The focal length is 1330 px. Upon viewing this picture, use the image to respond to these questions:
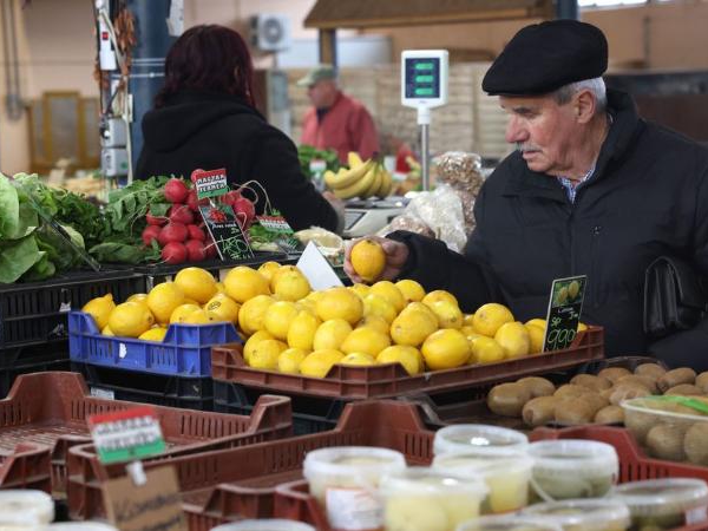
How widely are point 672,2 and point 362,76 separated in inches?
201

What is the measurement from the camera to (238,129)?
206 inches

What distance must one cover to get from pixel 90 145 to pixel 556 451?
1460cm

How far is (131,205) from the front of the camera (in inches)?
160

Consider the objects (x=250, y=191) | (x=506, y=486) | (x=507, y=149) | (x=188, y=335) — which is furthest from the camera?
(x=507, y=149)

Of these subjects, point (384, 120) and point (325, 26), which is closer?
point (325, 26)

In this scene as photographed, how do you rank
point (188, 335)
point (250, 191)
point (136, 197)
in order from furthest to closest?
point (250, 191), point (136, 197), point (188, 335)

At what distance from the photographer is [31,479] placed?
2.21 metres

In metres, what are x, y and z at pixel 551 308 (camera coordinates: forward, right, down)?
(2.90, 0.43, 0.09)

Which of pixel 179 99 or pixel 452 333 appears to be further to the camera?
pixel 179 99

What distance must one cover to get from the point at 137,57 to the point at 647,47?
1102cm

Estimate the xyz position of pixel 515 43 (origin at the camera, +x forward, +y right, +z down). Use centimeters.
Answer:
(357, 43, -60)

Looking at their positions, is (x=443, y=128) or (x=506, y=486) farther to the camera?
(x=443, y=128)

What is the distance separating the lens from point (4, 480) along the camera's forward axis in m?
2.17

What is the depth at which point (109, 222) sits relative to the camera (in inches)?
158

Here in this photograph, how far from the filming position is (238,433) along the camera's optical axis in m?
2.49

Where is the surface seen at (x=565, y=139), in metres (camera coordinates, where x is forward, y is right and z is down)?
(3.65, 0.58, -0.35)

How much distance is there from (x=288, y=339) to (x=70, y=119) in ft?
44.0

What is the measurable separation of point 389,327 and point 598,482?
102 cm

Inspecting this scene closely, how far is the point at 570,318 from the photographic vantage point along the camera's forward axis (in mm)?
2971

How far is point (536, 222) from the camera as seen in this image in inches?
146

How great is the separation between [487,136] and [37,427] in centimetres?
844

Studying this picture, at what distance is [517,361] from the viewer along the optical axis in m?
2.85
